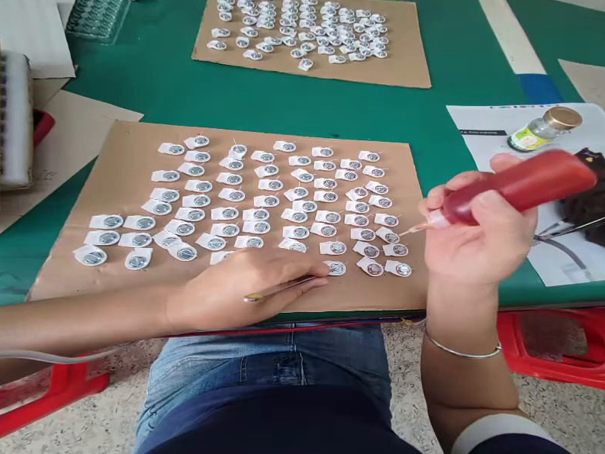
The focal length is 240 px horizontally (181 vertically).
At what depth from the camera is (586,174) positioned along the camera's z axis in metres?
0.13

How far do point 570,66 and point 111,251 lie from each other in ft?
3.07

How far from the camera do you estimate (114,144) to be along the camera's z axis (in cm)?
30.5

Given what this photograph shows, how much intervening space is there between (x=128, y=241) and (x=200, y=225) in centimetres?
7.3

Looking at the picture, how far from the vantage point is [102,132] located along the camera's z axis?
31.1cm

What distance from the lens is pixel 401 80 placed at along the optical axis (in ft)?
1.43

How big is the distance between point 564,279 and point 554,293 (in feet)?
0.09

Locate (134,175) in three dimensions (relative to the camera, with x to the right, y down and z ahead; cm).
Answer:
(-20.0, -8.2, 29.0)

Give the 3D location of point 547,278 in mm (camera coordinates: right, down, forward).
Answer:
(316, 89, 298)

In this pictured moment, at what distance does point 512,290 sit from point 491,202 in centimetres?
26.1

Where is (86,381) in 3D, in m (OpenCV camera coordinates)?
(-0.668, 0.636, 0.725)

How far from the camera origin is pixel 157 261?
0.24 meters

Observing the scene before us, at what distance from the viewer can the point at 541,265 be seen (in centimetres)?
31.0

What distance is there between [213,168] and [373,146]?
234mm

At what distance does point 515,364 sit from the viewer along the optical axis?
845 millimetres

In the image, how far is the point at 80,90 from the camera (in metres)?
0.34

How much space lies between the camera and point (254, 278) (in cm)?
15.0
